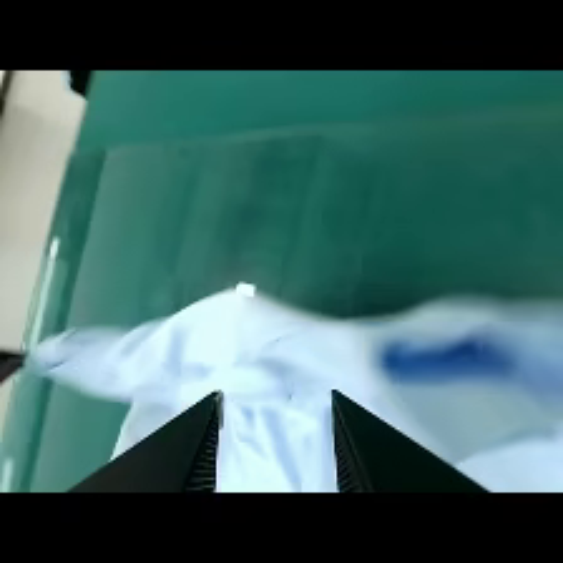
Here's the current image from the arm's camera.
Between the spot at (182, 426) and the spot at (554, 202), the greater distance from the camera belongs to the spot at (554, 202).
In the comparison between the spot at (142, 448) and the spot at (343, 403), the closer to the camera is the spot at (142, 448).
The depth of the spot at (149, 451) is 5.0 inches.
The spot at (554, 202) and the spot at (182, 426) are 10.2 inches apart.
From where the picture was taken, the spot at (395, 453) is about 4.8 inches away.
From where the picture was taken, the spot at (142, 468) is about 4.6 inches away.
In the real scene, the spot at (395, 453) and the spot at (142, 448) are separated by 2.2 inches, point to point.
